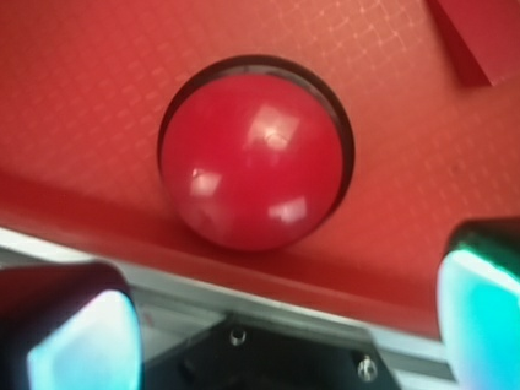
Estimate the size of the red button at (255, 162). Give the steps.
Physical size ≈ 7.8 cm
Endpoints: (255, 55), (255, 252)
Size in the image = 252 - 55 = 197 px
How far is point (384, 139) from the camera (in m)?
0.184
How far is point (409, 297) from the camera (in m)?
0.187
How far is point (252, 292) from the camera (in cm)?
18.0
